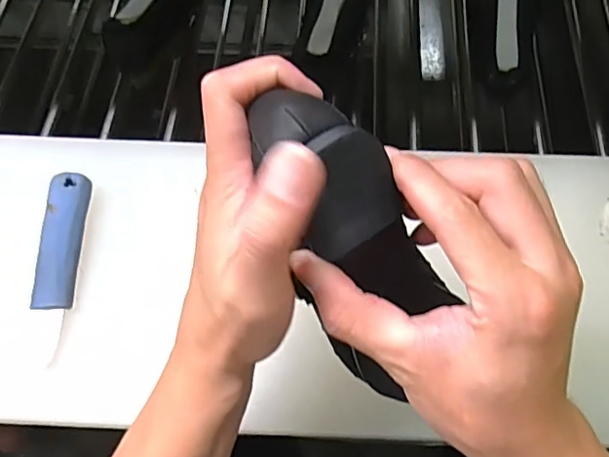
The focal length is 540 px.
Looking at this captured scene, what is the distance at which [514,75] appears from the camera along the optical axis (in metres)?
0.568

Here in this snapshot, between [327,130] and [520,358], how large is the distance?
12.0 centimetres

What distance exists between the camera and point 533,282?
0.207 metres

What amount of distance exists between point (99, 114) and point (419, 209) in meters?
0.457

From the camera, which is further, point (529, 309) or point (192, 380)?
point (192, 380)

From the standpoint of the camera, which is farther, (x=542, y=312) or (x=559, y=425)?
(x=559, y=425)

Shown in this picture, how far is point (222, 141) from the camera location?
24.5cm

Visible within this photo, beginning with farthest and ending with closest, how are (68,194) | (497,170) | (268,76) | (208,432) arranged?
(68,194) → (208,432) → (268,76) → (497,170)

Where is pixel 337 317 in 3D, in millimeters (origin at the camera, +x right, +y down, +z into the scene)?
(15, 38, 237)

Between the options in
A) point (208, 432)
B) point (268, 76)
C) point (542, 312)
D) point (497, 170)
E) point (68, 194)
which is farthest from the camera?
point (68, 194)

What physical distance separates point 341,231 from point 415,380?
7.3cm

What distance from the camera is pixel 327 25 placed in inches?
21.73

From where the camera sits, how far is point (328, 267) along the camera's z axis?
242 mm

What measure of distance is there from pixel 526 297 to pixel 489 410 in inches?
1.99

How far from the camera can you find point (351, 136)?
0.724 feet

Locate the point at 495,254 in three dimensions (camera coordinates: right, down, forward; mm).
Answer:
(75, 10, 211)

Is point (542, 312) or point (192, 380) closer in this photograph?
point (542, 312)

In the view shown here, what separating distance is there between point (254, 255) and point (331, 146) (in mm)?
53

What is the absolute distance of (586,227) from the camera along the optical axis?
0.443m

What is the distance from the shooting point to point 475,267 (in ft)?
0.701

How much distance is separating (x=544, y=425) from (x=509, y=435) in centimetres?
2.2

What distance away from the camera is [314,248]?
0.248 m

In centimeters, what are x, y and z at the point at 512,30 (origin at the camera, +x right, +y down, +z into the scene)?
(22.1, -21.0, 55.9)
